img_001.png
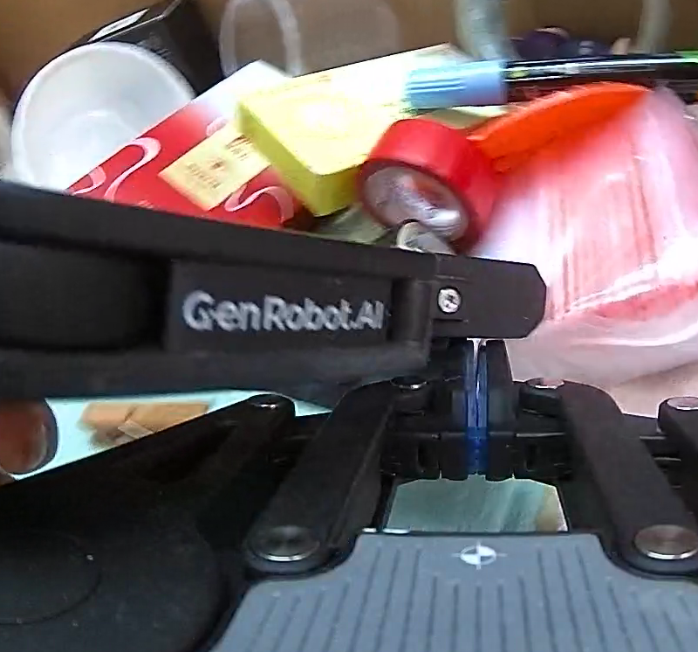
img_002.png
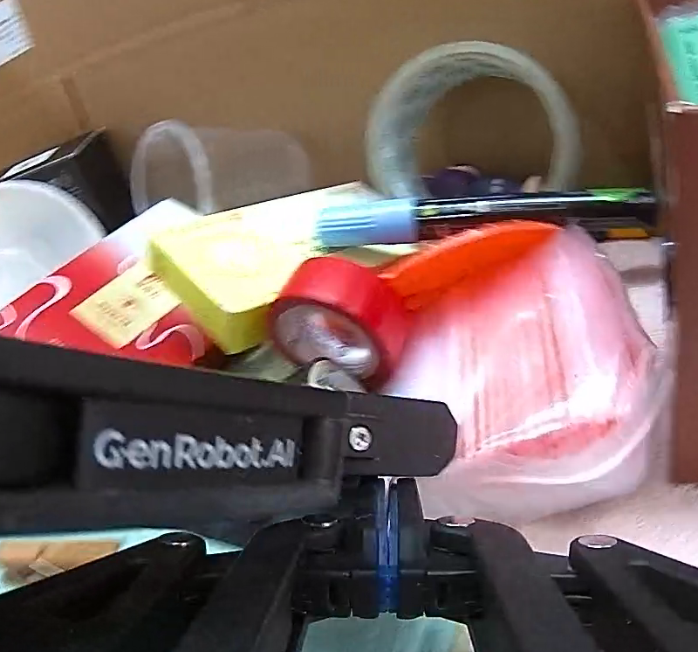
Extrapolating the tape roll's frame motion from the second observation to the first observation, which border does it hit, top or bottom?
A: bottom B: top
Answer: B
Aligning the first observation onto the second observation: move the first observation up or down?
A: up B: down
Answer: B
